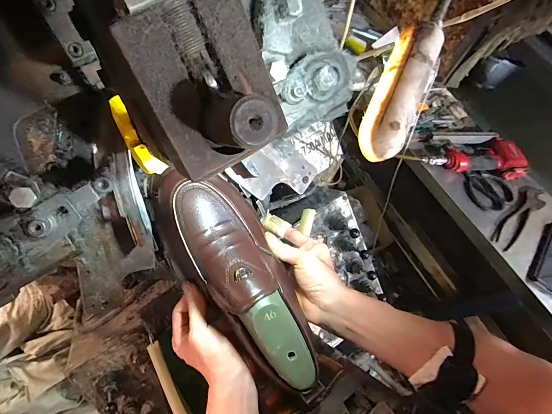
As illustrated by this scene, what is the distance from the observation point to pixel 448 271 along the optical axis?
50.75 inches

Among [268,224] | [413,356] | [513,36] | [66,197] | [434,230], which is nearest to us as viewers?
[66,197]

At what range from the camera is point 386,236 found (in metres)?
1.329

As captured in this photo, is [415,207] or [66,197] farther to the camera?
[415,207]

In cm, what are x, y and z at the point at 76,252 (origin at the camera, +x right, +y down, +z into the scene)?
(-19.5, 4.5, 30.5)

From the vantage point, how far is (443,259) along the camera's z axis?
1.311 meters

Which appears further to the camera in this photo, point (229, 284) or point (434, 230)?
point (434, 230)

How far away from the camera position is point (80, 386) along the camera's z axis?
0.589m

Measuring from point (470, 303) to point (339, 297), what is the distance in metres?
1.135

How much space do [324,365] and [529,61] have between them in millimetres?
1224

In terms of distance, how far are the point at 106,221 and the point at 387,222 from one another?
1393 millimetres

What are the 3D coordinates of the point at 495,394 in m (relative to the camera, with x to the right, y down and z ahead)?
(0.244, 0.209, 0.380)

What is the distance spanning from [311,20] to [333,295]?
0.329 metres

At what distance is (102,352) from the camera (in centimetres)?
60.1

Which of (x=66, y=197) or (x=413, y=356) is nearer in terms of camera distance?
(x=66, y=197)

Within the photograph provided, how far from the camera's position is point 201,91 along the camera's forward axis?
116 millimetres

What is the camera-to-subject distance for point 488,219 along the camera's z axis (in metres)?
0.814

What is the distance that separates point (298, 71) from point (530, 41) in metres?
1.147

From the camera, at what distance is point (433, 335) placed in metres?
0.394

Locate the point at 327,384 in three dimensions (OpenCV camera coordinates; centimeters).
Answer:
(6.3, 22.4, 41.5)

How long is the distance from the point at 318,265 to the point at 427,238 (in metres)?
1.072

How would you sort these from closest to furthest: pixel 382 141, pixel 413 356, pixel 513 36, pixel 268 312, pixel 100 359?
1. pixel 382 141
2. pixel 268 312
3. pixel 413 356
4. pixel 100 359
5. pixel 513 36

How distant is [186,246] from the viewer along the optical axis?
1.190 ft
